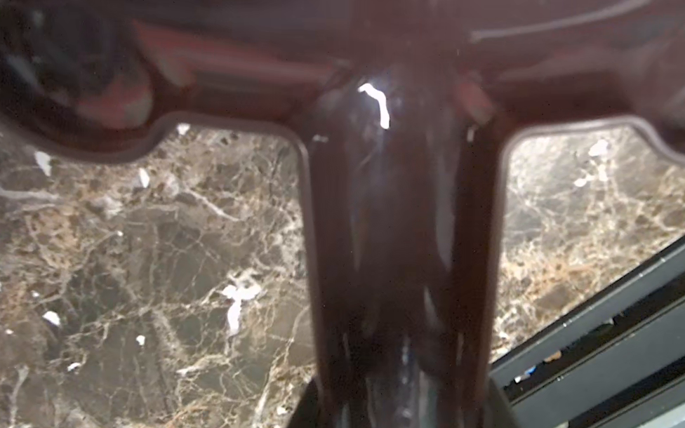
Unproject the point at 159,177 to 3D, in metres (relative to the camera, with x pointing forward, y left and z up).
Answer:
(0.169, 0.060, 0.013)

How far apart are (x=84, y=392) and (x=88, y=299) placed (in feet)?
0.177

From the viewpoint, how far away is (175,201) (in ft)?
0.569

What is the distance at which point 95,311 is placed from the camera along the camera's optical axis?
8.26 inches

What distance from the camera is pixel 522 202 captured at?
0.479 ft

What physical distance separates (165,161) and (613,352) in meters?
0.169

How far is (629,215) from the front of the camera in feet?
0.462

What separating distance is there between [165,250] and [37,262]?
0.177 ft

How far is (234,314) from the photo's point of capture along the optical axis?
7.71 inches

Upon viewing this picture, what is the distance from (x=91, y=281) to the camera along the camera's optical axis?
20.1 centimetres

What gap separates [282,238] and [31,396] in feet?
0.506

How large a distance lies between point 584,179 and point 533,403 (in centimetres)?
9.5

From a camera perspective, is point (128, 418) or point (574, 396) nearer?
point (574, 396)

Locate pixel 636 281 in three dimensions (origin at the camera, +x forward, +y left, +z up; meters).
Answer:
(0.153, -0.099, -0.021)

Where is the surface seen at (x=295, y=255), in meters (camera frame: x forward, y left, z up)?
(0.175, 0.016, -0.012)

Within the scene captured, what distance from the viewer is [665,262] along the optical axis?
0.481 feet

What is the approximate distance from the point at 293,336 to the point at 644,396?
0.136m

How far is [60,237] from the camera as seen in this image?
0.193 m

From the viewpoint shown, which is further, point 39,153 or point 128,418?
point 128,418

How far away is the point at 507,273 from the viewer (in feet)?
0.529
